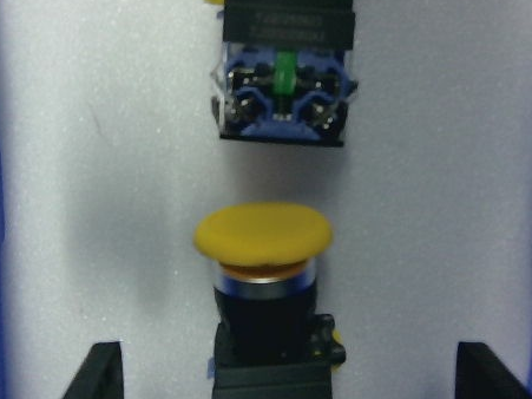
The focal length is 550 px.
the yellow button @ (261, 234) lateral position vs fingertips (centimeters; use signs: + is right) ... -1.0
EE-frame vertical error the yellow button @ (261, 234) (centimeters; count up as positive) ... 3.7
